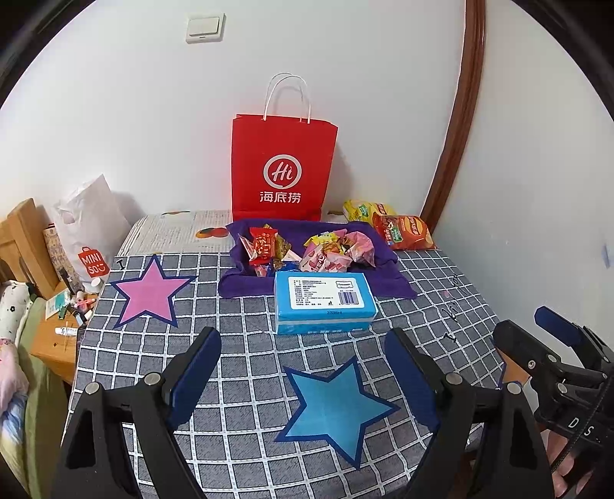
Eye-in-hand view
A grasp on the blue tissue box requires a jaw opening of about 9.7cm.
The blue paper star seen at (335,411) and the red paper bag seen at (282,156) are 47.9cm apart.
As the crow flies, the purple towel seen at (384,279) to the pink star seen at (150,293) is 45.1cm.
Comparing the blue tissue box with the blue paper star seen at (335,411), the object at greater depth is the blue tissue box.
Of the red paper bag seen at (282,156) and the pink star seen at (150,293), the more remote from the camera is the red paper bag.
